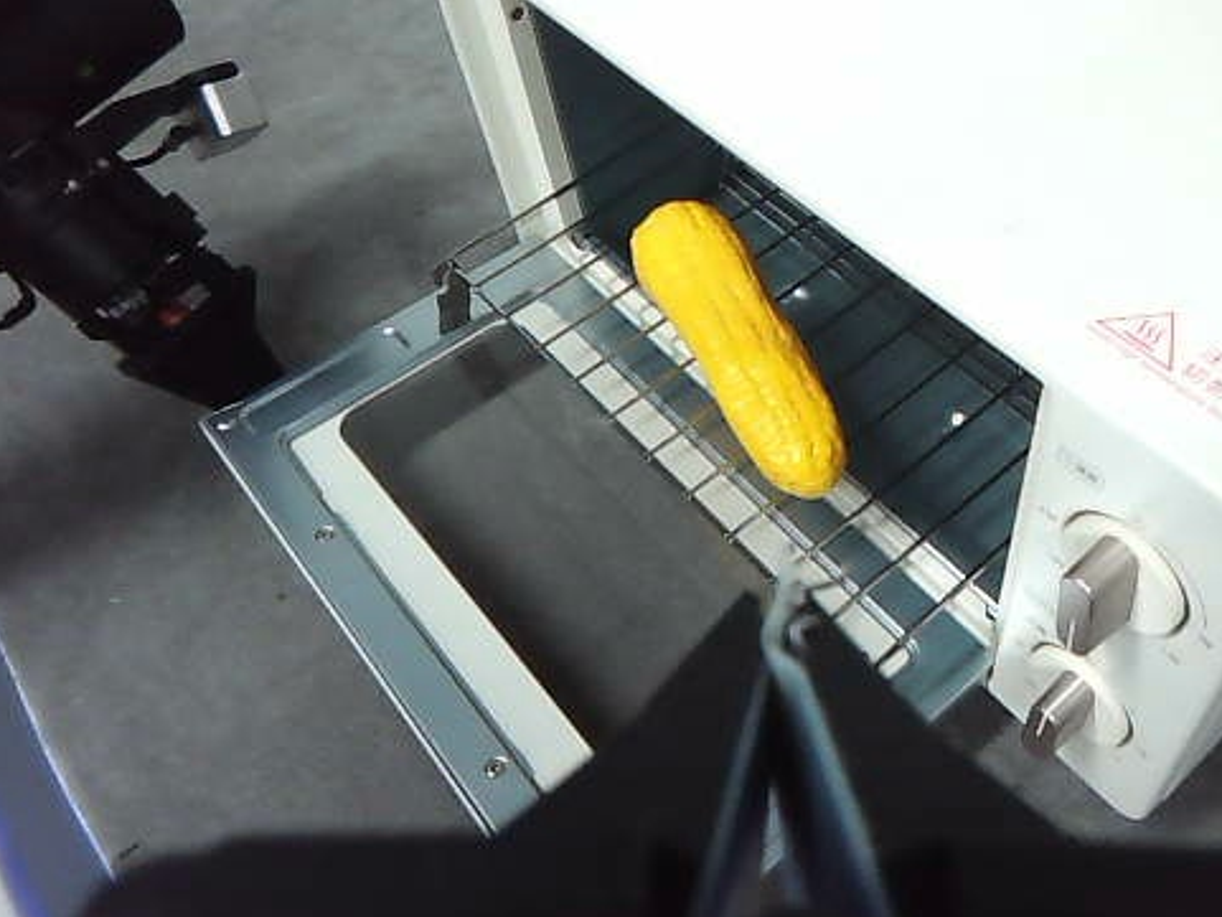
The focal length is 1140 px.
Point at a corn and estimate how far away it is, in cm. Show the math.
Position in the image: (738, 346)
Edges: (704, 375), (785, 323)
Apparent size = √((785 - 704)² + (375 - 323)²) = 96 px
Real size ≈ 3.4 cm
Depth = focal length · real size / apparent size = 1140 · 3.4 / 96 = 40.4 cm
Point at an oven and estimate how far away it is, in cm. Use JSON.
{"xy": [1017, 74], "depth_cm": 33.1}
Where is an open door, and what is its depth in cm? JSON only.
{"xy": [379, 557], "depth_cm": 47.1}
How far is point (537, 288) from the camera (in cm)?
56.5
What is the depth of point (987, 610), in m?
0.41
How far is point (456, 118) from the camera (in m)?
0.66
